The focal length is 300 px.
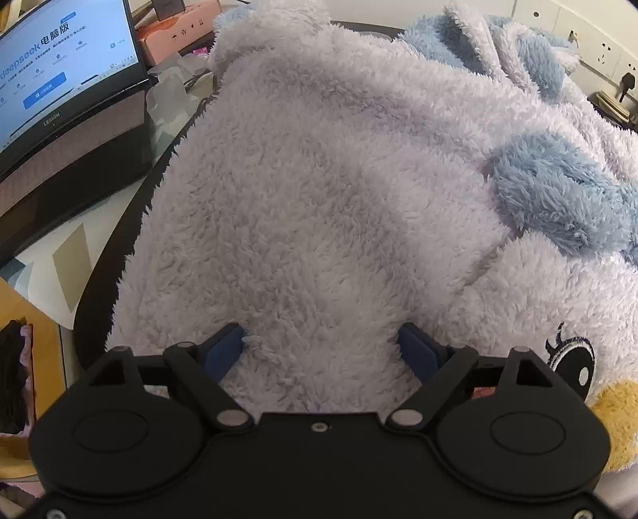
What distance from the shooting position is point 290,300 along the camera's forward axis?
133mm

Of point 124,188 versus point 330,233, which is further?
point 124,188

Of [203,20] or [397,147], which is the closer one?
[397,147]

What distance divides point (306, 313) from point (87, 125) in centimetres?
40.9

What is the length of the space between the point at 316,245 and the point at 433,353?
0.245 ft

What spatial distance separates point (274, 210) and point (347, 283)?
0.172ft

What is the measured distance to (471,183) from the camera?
16.0 centimetres

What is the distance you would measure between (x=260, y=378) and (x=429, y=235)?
0.346 feet

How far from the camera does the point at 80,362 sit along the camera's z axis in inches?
5.55

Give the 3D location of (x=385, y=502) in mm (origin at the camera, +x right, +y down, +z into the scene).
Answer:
(11, 40, 37)

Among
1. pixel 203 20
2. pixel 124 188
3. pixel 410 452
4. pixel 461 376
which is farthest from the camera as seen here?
pixel 203 20

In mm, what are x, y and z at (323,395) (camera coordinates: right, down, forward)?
(1, 57, 119)

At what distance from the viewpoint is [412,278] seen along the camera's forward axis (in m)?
0.136

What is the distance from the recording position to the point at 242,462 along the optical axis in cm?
4.6

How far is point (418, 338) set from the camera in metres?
0.112

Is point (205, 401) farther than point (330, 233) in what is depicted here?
No

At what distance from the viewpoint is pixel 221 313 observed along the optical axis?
133mm

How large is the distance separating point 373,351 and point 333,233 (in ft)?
0.196

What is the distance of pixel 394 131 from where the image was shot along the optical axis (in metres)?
0.172

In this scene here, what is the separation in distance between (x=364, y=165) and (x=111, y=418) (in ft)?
0.525

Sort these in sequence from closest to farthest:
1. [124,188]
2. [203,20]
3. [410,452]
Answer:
[410,452], [124,188], [203,20]

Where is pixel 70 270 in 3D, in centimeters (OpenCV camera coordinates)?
(-22.6, 0.8, 20.0)

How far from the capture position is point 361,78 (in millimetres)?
174
